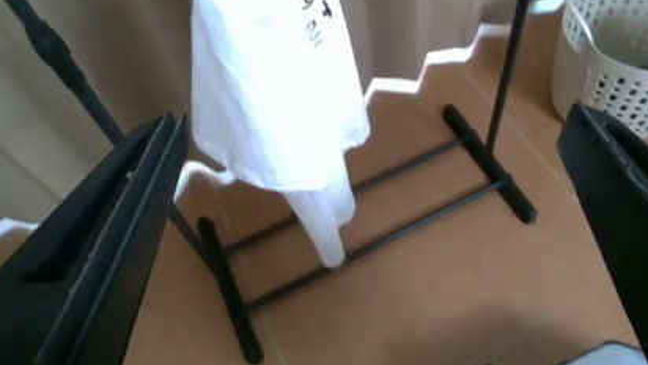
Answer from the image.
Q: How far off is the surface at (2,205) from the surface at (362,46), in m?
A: ~1.012m
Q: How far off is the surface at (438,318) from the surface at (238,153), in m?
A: ~0.803m
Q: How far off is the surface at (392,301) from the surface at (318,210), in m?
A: ~0.490m
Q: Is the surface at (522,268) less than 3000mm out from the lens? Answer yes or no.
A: yes
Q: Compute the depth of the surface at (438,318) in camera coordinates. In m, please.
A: ~1.192m
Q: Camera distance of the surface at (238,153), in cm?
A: ~55.5cm
